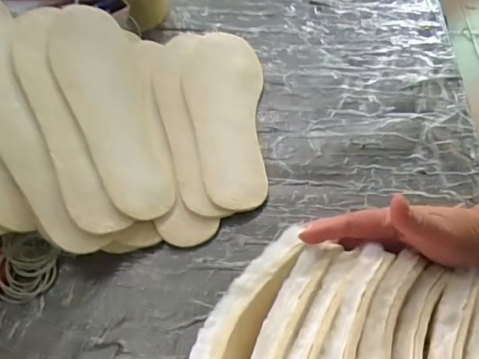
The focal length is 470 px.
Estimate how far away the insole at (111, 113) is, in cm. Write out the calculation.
Edges: (82, 5), (135, 219)
Actual span ≈ 22.8 cm
Span in pixels = √((135 - 82)² + (219 - 5)²) = 220 px
Depth = focal length · actual span / span in pixels = 470 · 22.8 / 220 = 48.7 cm
